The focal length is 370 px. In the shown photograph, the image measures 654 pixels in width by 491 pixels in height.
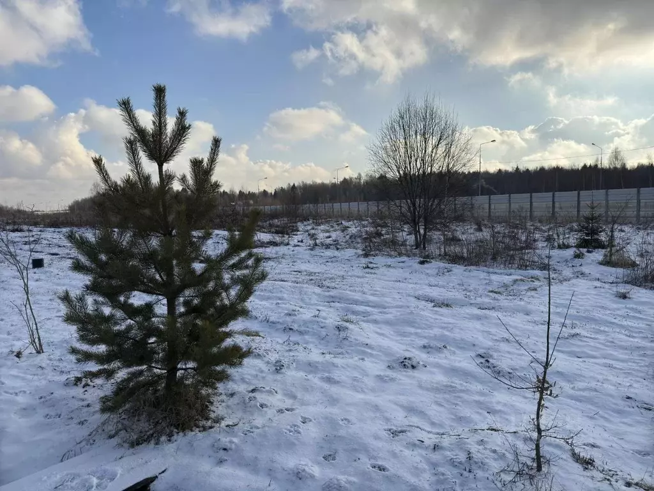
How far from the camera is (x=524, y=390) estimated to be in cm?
407

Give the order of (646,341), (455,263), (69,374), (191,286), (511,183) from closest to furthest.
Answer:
1. (191,286)
2. (69,374)
3. (646,341)
4. (455,263)
5. (511,183)

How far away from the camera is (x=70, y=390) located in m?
3.75

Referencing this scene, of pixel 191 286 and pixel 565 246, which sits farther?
pixel 565 246

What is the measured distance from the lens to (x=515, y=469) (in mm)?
2641

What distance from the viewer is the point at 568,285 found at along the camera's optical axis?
28.8 feet

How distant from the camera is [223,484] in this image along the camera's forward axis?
99.3 inches

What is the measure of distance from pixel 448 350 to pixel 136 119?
15.3 feet

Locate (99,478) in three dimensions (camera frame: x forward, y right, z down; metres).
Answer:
(2.54, -1.58, 1.62)

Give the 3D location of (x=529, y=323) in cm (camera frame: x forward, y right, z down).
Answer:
(622, 344, 132)

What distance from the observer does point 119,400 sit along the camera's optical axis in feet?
9.23

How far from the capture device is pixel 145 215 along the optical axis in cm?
297

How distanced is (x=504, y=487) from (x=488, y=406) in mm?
1261

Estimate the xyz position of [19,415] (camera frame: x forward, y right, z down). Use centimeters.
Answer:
(326, -274, 152)

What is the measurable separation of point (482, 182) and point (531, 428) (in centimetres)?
3982

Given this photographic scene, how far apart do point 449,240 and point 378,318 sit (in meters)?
10.6

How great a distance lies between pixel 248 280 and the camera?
317 cm

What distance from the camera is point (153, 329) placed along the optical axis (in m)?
2.92

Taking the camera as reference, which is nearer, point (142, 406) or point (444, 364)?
point (142, 406)

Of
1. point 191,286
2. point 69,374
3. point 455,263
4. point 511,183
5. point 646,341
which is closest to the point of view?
point 191,286

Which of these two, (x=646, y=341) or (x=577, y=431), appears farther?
(x=646, y=341)

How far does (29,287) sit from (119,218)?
7398 millimetres

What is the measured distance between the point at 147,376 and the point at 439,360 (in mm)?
3461
